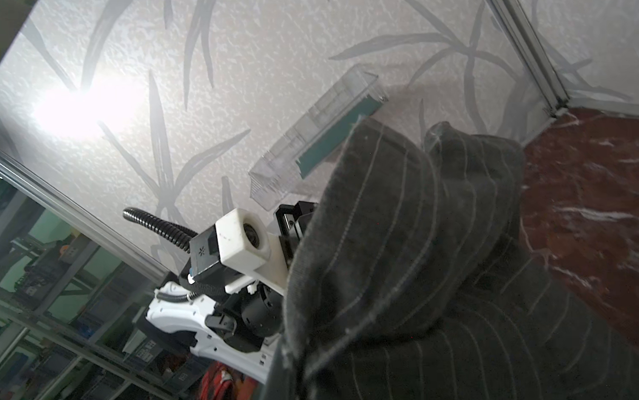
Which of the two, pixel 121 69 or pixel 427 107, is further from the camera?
pixel 427 107

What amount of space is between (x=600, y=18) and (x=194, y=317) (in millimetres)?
807

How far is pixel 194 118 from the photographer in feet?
2.118

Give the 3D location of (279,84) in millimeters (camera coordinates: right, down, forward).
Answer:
(-96, -252, 644)

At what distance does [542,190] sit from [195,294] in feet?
2.176

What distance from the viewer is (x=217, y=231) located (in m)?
0.184

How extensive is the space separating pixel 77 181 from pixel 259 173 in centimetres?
45.0

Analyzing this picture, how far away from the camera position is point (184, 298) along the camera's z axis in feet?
1.395

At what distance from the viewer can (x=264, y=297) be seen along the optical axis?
0.282 metres

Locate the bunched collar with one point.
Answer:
(429, 278)

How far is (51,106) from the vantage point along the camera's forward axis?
0.586 metres

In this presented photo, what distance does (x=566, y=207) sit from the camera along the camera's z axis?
1.827ft

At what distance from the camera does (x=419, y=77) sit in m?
0.686

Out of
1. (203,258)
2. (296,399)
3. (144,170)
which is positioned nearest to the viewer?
(296,399)

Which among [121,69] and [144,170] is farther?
[144,170]

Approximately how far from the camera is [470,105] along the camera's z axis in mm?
731

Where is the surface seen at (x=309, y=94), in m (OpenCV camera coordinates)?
(-0.028, -0.233, 0.665)

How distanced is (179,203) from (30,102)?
377 mm
